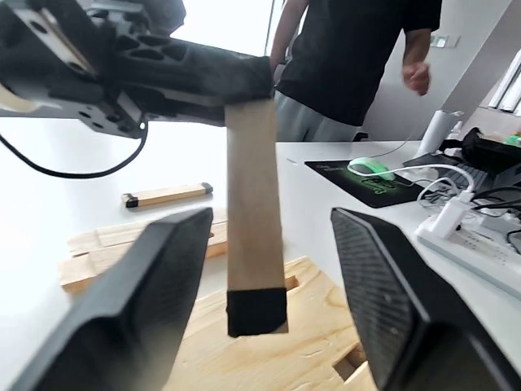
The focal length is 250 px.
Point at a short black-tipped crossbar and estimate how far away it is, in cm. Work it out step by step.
Pixel: (167, 195)
Endpoints: (123, 201), (212, 189)
Apparent size = sqrt((212 - 123)**2 + (201 - 189)**2) = 90 px
Physical size ~ 13.3 cm
Depth = focal length * physical size / apparent size = 250 * 13.3 / 90 = 36.9 cm
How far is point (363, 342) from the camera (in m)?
0.077
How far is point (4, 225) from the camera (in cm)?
27.1
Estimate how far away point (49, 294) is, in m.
0.217
